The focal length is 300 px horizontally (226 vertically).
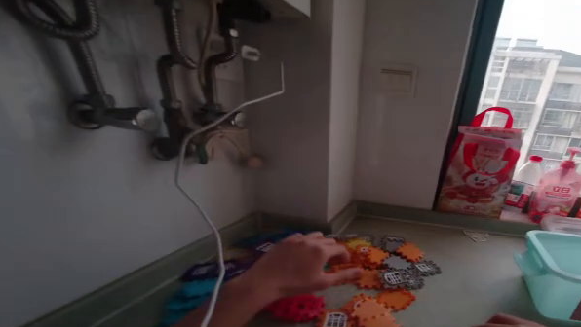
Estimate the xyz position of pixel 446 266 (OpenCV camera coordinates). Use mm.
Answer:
(286, 260, 493)

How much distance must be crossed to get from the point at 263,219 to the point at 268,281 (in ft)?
1.172

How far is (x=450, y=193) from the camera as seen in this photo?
655 millimetres

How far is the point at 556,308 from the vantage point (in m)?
0.312

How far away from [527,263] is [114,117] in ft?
1.992

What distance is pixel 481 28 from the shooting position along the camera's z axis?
2.069 ft

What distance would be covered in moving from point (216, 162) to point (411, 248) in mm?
425

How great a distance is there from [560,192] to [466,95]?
1.307 feet

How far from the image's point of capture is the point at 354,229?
701 millimetres

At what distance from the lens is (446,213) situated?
0.688 meters

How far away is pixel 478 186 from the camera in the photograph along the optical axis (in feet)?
2.011

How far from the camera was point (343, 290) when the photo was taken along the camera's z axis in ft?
1.510

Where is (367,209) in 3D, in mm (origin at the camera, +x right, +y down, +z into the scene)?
(199, 162, 784)

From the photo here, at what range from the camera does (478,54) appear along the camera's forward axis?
65.0 cm

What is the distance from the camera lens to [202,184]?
596mm

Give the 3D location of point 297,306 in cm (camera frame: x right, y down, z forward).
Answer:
(0.6, 27.3, 42.8)
